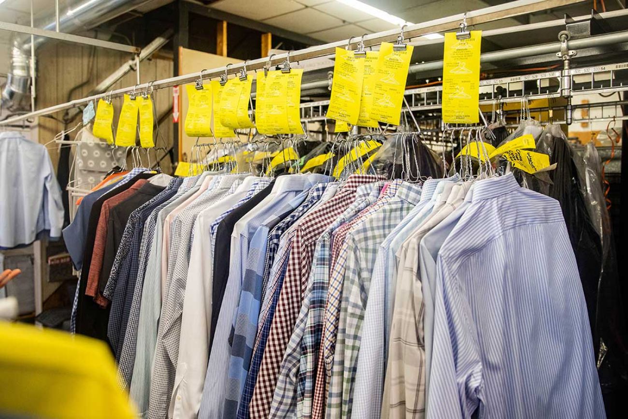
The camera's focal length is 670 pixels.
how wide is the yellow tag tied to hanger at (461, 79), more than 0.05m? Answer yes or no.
Yes
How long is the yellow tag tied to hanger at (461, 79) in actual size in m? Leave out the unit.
0.28
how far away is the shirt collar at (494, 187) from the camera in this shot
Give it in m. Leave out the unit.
2.00
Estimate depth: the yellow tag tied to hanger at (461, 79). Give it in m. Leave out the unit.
2.04
